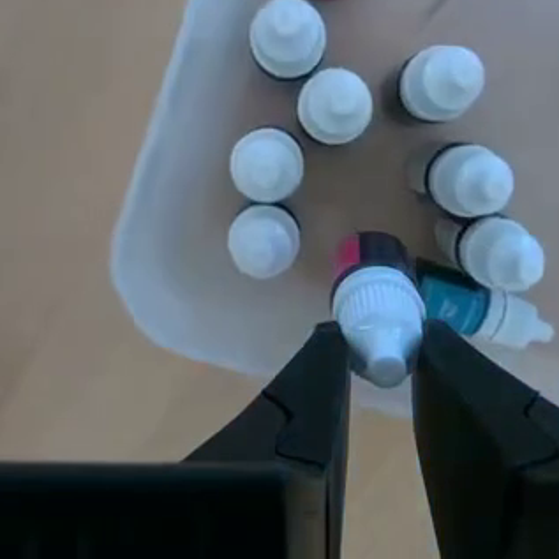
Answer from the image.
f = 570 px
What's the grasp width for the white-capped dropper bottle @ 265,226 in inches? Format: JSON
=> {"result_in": 0.7}
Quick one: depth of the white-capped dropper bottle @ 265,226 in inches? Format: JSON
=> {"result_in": 5.2}
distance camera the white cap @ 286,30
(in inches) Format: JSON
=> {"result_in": 5.0}
